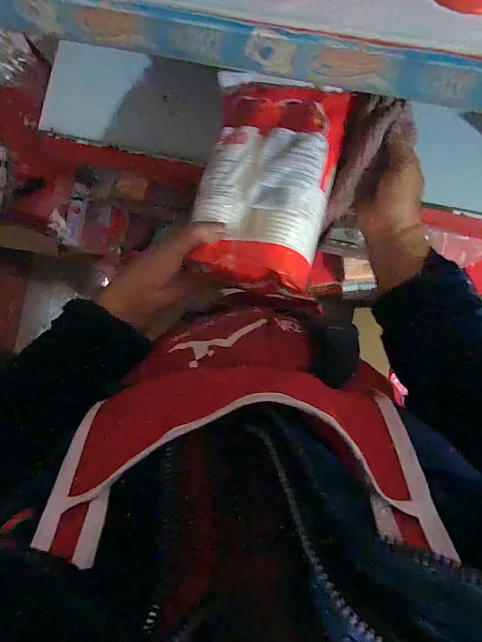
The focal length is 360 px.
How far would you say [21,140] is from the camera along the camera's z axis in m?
0.835

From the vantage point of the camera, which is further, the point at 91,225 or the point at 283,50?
the point at 91,225

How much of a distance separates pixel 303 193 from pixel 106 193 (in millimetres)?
731

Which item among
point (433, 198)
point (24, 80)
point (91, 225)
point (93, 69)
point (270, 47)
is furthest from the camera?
point (91, 225)

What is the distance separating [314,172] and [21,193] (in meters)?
0.823

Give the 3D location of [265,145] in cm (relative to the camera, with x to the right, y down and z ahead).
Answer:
(2.6, -18.7, 38.3)

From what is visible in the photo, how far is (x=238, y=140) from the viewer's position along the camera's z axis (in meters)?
0.390

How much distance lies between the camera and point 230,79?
1.443 ft

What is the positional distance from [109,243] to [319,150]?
2.434 ft

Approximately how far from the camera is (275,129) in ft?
1.268

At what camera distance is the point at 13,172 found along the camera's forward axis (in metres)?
0.854

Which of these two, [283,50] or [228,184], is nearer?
[283,50]

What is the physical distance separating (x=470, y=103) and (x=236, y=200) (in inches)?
8.40

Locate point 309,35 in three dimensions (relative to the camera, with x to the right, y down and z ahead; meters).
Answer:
(0.053, -0.221, 0.279)

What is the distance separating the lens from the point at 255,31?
27.7cm

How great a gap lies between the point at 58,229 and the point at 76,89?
0.370 metres

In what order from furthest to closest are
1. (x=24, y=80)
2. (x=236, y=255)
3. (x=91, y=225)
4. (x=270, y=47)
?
(x=91, y=225) > (x=24, y=80) > (x=236, y=255) > (x=270, y=47)

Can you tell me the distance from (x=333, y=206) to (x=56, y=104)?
49.8 cm

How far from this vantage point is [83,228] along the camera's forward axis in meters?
0.923

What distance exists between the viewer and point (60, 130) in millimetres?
595

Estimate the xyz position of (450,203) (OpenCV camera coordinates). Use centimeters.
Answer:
(37.3, -20.9, 64.2)

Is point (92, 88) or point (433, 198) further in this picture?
point (433, 198)

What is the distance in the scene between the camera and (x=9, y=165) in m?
0.841
